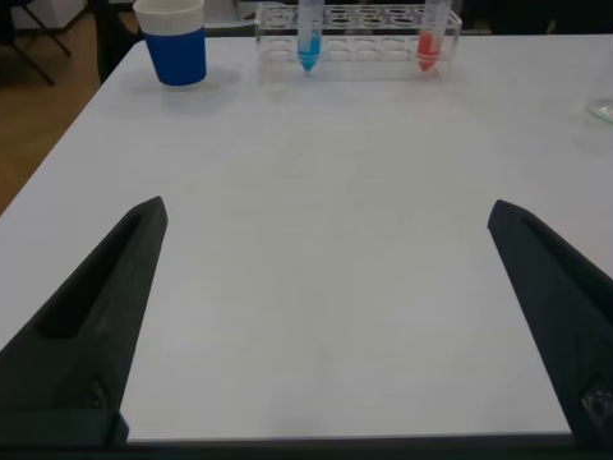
[request] Compute the depth of the spot at pixel x=433, y=109 in camera coordinates.
[reply] 466 millimeters.
[request] Depth to the spot at pixel x=544, y=208, please.
[reply] 346 millimeters.
[request] So how far away from us is the spot at pixel x=18, y=31 in this picture?
[reply] 2686 millimeters.
[request] depth from camera for the spot at pixel x=451, y=229
[reply] 327 millimeters.
[request] How far away from the viewer does the spot at pixel x=382, y=408 sit?
[reply] 225 millimeters.
